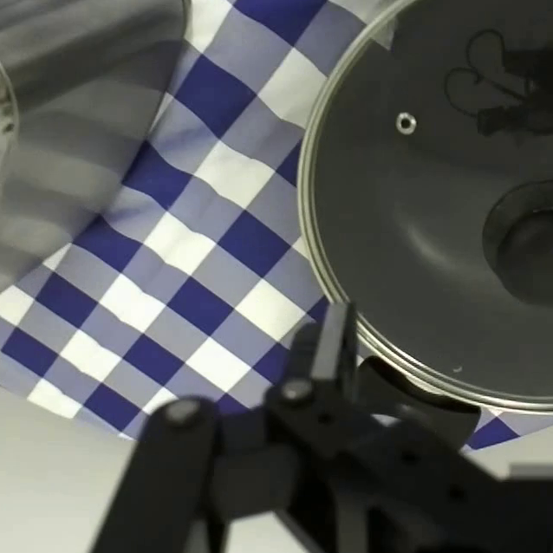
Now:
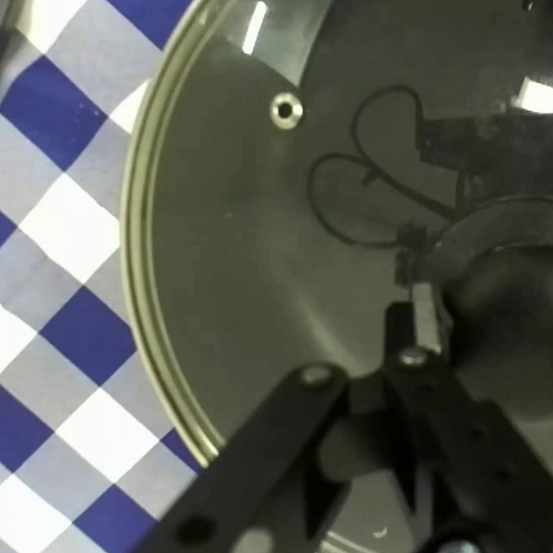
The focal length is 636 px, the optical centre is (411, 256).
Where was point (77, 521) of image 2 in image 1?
[255, 366]
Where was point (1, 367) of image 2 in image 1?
[193, 267]
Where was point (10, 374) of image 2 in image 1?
[200, 271]
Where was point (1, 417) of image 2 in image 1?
[197, 300]
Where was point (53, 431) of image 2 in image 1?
[233, 308]
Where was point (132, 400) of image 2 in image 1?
[284, 285]
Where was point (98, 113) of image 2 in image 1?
[243, 90]
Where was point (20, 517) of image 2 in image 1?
[217, 363]
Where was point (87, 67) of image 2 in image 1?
[232, 57]
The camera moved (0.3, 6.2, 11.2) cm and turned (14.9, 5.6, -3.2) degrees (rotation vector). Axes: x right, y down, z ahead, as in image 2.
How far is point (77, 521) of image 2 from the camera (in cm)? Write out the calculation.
In image 1: (255, 366)
Lens distortion: small
With the camera's turn undone = (255, 366) rotated by (-14.9, -5.6, 3.2) degrees = (159, 543)
Disparity in x = 159 − 77 = 82 px
Pixels from centre = 159 − 411 = -252 px
Depth = (focal length × move right − pixels from centre × move ahead) / disparity = (636 × 0.3 − (-252) × 11.2) / 82 = (190.8 − (-2822.4)) / 82 = 3013.2 / 82 = 36.7 cm
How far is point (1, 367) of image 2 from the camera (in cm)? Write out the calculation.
In image 1: (193, 267)
Lens distortion: small
With the camera's turn undone = (193, 267) rotated by (-14.9, -5.6, 3.2) degrees = (106, 426)
Disparity in x = 106 − 1 = 105 px
Pixels from centre = 106 − 411 = -305 px
Depth = (focal length × move right − pixels from centre × move ahead) / disparity = (636 × 0.3 − (-305) × 11.2) / 105 = (190.8 − (-3416)) / 105 = 3606.8 / 105 = 34.4 cm
